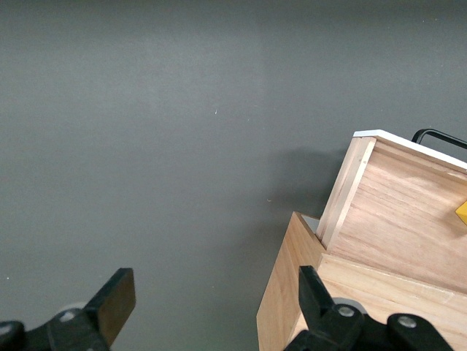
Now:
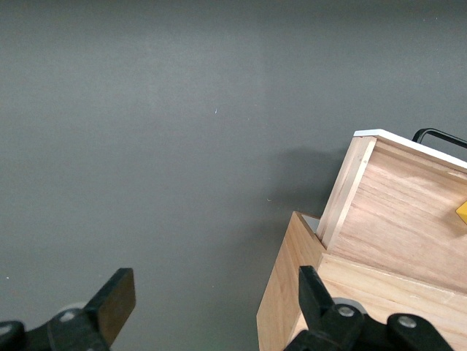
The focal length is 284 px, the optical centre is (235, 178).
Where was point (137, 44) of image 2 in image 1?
[137, 45]
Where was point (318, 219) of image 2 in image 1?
[318, 220]
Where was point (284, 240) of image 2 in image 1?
[284, 241]
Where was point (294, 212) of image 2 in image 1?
[294, 212]
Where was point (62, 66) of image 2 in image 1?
[62, 66]
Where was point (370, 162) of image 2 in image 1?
[369, 163]
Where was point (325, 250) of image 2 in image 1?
[324, 250]
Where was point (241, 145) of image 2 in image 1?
[241, 145]
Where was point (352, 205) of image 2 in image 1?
[352, 205]
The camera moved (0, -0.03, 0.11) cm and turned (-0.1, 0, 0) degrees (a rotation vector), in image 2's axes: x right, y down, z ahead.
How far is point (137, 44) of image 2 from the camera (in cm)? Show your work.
Match in image 1: (137, 45)
Lens distortion: small
Without the rotation = (137, 45) rotated by (0.1, 0, 0) degrees = (137, 44)
Parallax in x = 137 - 137 = 0 px, too small to triangulate
Estimated depth ≈ 52.4 cm
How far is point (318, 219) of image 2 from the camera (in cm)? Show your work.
Match in image 1: (318, 220)
Lens distortion: small
Without the rotation = (318, 220) rotated by (0.1, 0, 0) degrees = (318, 219)
Parallax in x = 318 - 318 = 0 px, too small to triangulate
Estimated depth ≈ 56.8 cm
